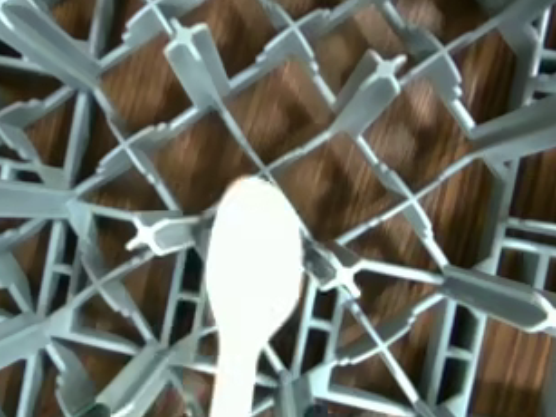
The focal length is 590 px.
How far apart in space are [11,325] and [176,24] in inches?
5.30

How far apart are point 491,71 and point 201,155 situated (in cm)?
11.5

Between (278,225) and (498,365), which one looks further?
(498,365)

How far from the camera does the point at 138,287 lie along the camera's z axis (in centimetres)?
23.6

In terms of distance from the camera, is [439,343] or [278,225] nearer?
[278,225]

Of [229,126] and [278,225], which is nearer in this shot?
[278,225]

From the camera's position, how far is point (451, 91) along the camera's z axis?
0.23m

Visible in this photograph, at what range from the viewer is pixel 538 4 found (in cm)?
21.0

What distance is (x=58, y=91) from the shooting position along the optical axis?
0.772 ft

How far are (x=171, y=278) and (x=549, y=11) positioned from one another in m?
0.17

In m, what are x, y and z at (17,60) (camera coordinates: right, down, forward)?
(-0.110, -0.062, 0.236)

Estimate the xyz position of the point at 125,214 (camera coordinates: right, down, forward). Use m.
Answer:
(-0.062, 0.003, 0.233)

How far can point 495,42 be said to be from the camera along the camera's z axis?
0.762 feet

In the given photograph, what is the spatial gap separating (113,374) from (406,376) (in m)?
0.12

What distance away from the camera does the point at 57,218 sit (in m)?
0.23

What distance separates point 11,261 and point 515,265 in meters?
0.20

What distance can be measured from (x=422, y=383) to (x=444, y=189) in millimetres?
75

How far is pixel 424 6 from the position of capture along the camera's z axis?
0.23 m

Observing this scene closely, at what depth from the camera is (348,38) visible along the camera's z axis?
0.23m

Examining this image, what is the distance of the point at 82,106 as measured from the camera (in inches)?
9.21

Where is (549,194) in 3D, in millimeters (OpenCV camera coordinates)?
(102, -5, 236)
